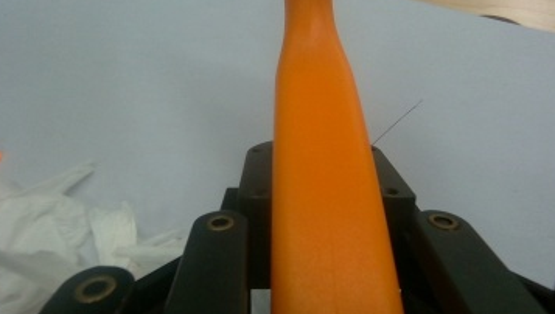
Q: Give me the range from the camera to the handle at pixel x=322, y=168. In millimetres, please. Answer in a sentence.
A: The photo places the handle at pixel x=322, y=168 at a depth of 79 mm.
Q: From where this photo was taken, how far away is the spot at pixel x=50, y=103 in millimetres? Answer in a sentence.
A: The depth of the spot at pixel x=50, y=103 is 197 mm.
Q: Please compute the straight-line distance between the spot at pixel x=66, y=101 and the handle at pixel x=322, y=168. In millimetres, please. Answer in a sentence.
A: Measured point to point, the spot at pixel x=66, y=101 and the handle at pixel x=322, y=168 are 183 mm apart.
